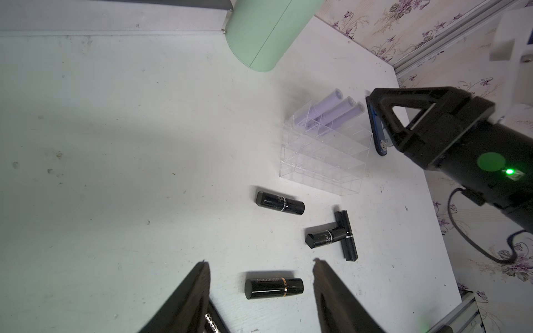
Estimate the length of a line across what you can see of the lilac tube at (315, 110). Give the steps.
Actual span ≈ 7.7 cm
Endpoints: (297, 124), (341, 92)
Apparent span = √((341 − 297)² + (124 − 92)²) = 54 px
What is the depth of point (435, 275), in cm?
46.3
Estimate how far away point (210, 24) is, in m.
0.28
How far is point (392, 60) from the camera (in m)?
0.72
